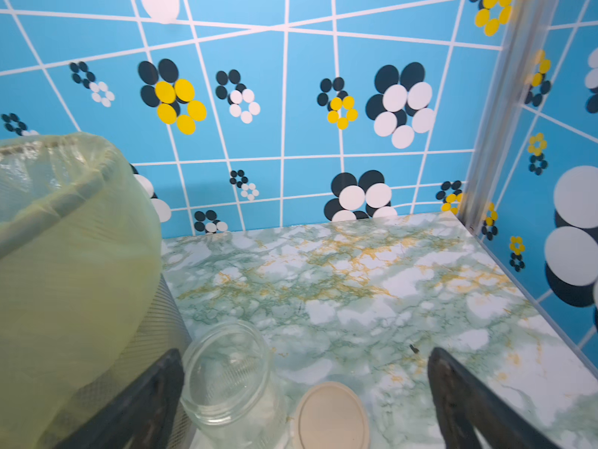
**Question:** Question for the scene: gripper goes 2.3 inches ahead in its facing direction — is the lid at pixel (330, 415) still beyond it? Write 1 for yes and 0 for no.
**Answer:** 1

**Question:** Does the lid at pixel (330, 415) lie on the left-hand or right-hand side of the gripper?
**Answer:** right

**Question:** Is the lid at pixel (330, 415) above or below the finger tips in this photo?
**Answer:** below

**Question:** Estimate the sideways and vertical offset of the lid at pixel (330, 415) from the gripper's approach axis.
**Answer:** 1.4 inches to the right; 8.3 inches down

